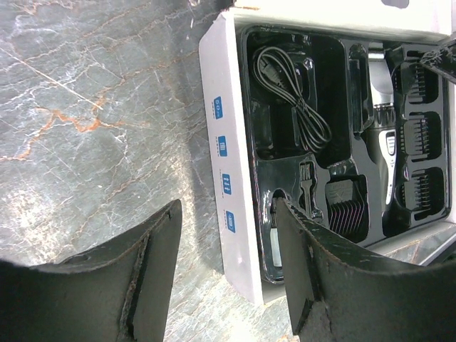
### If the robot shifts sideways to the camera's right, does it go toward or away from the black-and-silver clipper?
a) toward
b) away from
a

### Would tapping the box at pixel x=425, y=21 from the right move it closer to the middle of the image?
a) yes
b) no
a

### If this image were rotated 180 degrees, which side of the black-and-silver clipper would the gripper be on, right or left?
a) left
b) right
b

